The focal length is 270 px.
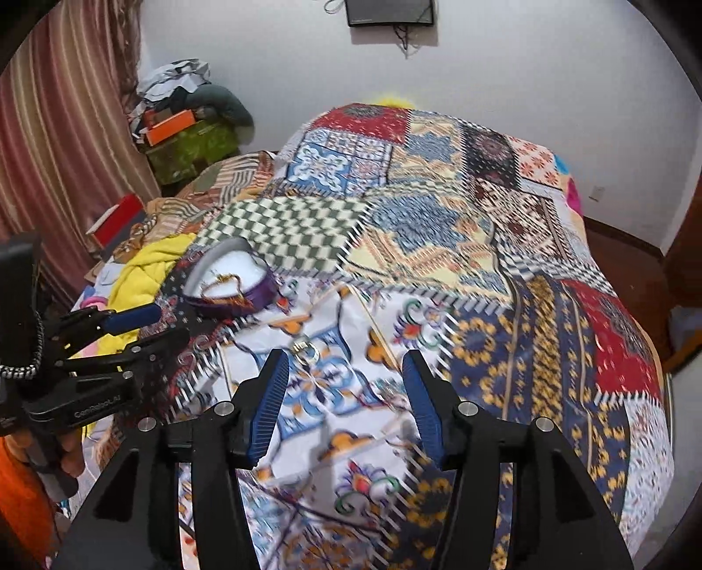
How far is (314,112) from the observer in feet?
4.202

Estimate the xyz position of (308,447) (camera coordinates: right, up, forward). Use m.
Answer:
(-0.025, -0.119, 0.178)

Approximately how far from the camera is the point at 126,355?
0.127 meters

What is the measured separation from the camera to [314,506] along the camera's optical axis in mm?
146

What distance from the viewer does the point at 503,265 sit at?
0.970 feet

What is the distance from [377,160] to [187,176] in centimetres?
128.0

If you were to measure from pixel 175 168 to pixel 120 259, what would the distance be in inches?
36.53

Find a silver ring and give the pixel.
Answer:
(306, 349)

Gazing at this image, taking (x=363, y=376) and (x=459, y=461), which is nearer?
(x=459, y=461)

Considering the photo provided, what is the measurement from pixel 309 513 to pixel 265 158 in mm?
1039

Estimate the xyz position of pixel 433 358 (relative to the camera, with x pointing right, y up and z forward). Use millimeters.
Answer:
(77, -57, 215)

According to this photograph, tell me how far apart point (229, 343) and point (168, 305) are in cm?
13.3

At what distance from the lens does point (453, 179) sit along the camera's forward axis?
49.5cm

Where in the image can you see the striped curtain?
(57, 132)

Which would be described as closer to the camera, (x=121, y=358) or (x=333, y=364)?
(x=121, y=358)

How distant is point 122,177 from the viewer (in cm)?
115.8

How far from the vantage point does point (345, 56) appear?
3.200 feet

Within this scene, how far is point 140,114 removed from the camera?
42.49 inches
